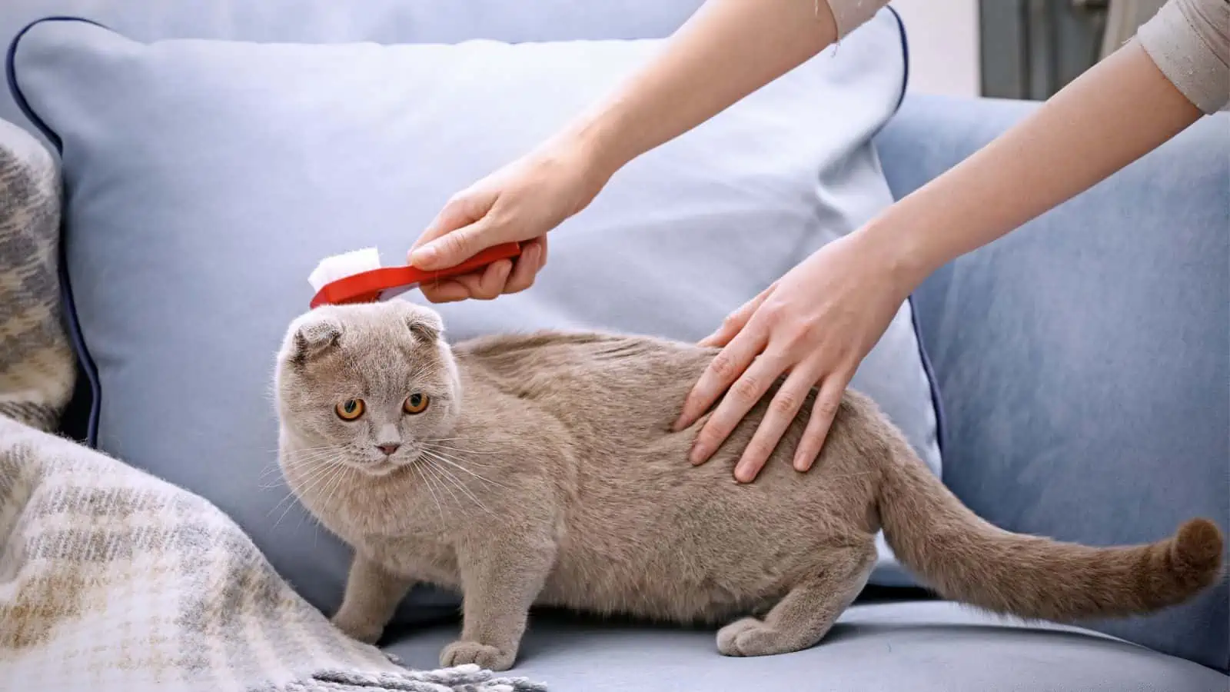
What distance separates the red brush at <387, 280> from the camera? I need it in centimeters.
Approx. 115 centimeters
